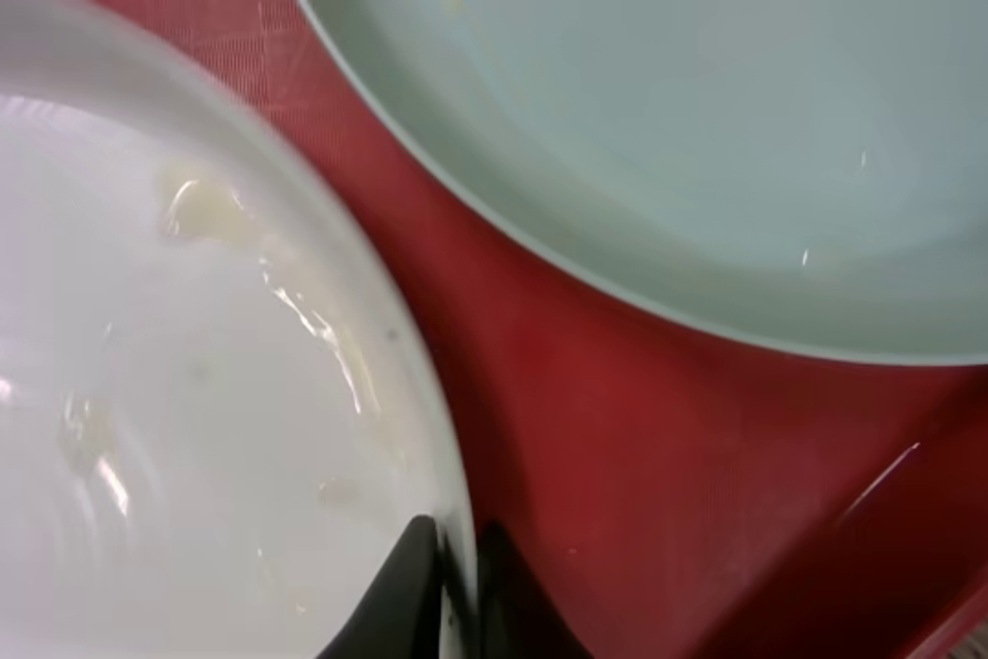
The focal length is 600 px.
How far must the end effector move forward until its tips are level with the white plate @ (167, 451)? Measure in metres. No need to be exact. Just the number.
0.01
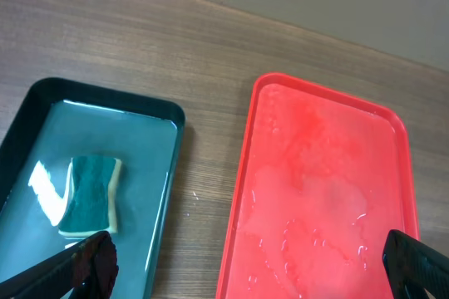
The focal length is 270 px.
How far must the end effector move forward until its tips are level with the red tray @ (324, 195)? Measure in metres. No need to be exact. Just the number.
0.27
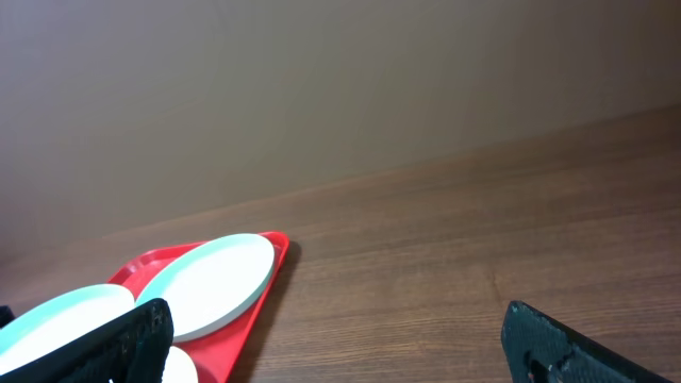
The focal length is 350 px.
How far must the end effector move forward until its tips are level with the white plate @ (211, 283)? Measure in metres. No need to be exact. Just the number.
0.29
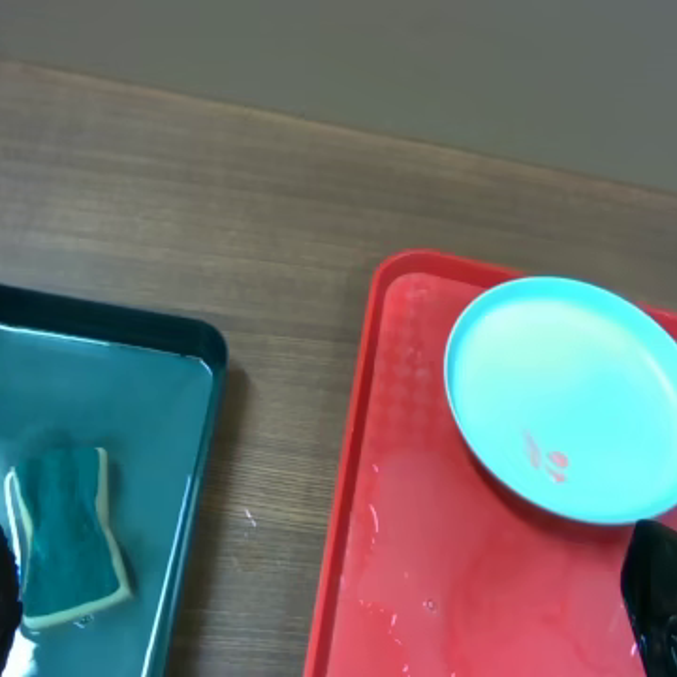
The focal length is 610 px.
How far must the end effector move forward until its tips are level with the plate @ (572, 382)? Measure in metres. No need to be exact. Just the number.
0.33
